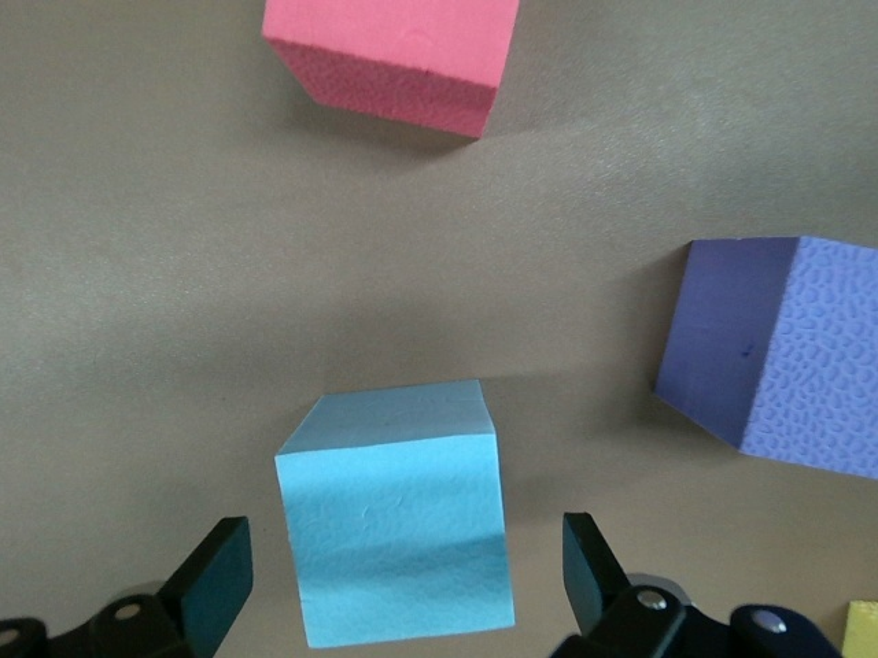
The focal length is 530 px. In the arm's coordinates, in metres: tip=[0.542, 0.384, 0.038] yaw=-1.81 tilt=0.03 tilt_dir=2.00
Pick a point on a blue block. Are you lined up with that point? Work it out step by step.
Blue block: at (388, 473)
Spot straight below the gripper: (407, 524)
Gap right in the image: about -0.003 m
Gap up in the image: about 0.024 m
Image right, in the arm's axes = (cos(yaw), sin(yaw)) = (cos(-1.81), sin(-1.81)) = (-0.237, -0.972)
Image up, in the arm's axes = (-sin(yaw), cos(yaw)) = (0.972, -0.237)
Move = gap right * image right + gap up * image up = -0.003 * (-0.237, -0.972) + 0.024 * (0.972, -0.237) = (0.024, -0.003) m
Goal = tip + move = (0.542, 0.384) + (0.024, -0.003) = (0.566, 0.381) m
Distance to move = sqrt(0.024^2 + (-0.003)^2) = 0.024 m
Lined up (within 0.02 m)? 0.024 >= 0.02, so no
